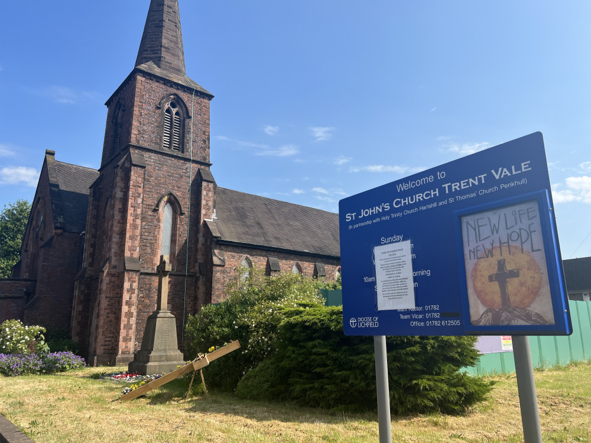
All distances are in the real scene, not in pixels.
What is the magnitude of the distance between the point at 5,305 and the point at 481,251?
1008 inches

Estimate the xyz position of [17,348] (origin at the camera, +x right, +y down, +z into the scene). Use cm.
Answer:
(-1049, 478, 1530)

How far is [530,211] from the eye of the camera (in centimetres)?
298

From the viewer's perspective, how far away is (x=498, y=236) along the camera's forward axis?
314cm

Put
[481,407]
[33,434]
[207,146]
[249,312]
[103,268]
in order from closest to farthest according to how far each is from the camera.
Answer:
[33,434] → [481,407] → [249,312] → [103,268] → [207,146]

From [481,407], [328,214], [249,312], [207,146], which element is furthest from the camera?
[328,214]

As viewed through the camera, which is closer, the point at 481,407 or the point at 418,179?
the point at 418,179

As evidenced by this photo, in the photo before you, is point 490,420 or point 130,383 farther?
point 130,383

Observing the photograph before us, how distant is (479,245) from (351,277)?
1.39 metres

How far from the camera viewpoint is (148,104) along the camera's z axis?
22.2m

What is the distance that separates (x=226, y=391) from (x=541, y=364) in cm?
1078

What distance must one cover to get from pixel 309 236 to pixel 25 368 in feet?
61.1

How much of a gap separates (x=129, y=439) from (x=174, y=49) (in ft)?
80.3

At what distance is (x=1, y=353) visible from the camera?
1519 centimetres

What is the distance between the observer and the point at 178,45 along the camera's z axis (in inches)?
1008

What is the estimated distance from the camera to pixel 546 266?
9.28 feet

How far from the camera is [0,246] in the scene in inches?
1475

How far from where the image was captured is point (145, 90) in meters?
22.2

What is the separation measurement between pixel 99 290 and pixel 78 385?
27.7 ft

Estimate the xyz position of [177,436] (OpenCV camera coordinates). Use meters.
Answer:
(-1.64, 2.98, 5.62)

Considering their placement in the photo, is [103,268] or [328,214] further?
[328,214]

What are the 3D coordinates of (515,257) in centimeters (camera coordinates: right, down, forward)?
(164, 27, 302)

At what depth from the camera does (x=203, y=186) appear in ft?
74.7
